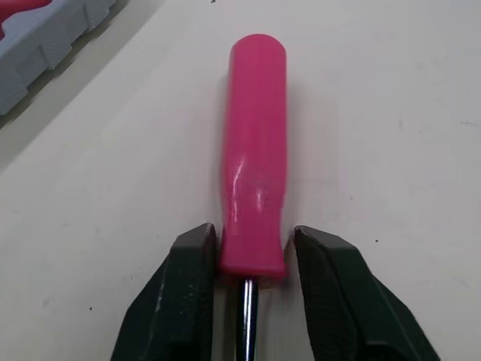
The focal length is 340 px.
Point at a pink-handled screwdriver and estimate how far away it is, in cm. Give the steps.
Pixel: (254, 159)
Edge pixels: (223, 224), (280, 225)
Span in pixels = √((280 - 223)² + (225 - 224)²) = 57 px
Physical span ≈ 1.5 cm
Distance = focal length · physical span / span in pixels = 340 · 1.5 / 57 = 8.9 cm
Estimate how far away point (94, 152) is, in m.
0.115
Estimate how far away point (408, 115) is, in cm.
12.7
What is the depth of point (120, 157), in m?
0.115
